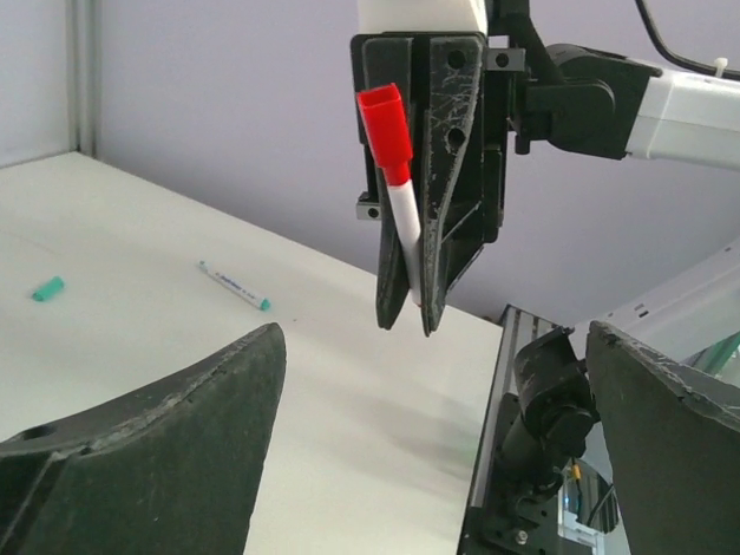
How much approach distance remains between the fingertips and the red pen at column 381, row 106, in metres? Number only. 0.059
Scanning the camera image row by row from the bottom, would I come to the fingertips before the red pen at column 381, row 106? yes
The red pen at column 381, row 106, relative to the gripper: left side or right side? left
